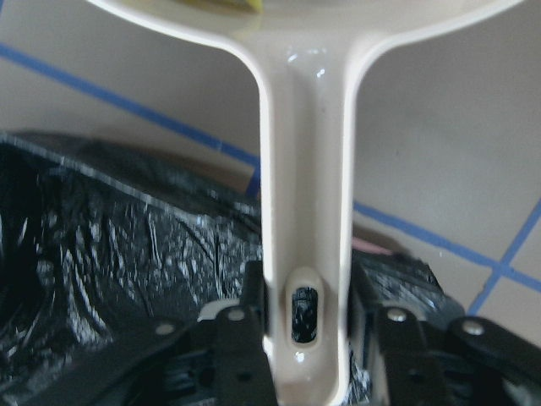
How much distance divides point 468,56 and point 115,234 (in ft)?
1.066

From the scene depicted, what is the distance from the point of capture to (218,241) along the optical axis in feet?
1.024

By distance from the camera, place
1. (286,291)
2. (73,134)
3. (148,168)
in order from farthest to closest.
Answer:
(73,134), (148,168), (286,291)

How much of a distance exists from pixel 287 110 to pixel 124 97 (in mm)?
227

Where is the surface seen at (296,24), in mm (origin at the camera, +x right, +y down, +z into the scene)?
(8, -61, 135)

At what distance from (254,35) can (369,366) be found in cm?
10.9

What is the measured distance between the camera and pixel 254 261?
153 millimetres

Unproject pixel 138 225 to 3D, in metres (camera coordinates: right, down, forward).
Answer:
(-0.110, 0.019, 0.316)

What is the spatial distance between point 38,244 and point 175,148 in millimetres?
136

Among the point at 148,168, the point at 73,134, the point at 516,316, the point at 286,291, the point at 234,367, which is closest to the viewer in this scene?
the point at 234,367

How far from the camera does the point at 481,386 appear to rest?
100 millimetres

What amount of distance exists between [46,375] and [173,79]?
27.1cm

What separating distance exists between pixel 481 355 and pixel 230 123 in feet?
0.862

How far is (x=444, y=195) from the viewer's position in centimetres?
33.7

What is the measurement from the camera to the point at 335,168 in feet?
0.451

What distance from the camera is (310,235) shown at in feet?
0.487

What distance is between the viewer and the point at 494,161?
0.335 meters

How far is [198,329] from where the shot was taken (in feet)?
0.357

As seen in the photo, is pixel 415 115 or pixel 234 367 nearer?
pixel 234 367

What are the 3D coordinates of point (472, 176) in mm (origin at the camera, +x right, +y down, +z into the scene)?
(170, -22, 336)

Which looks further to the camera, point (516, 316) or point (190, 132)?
point (516, 316)

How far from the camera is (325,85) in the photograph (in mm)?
135

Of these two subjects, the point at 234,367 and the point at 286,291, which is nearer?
the point at 234,367
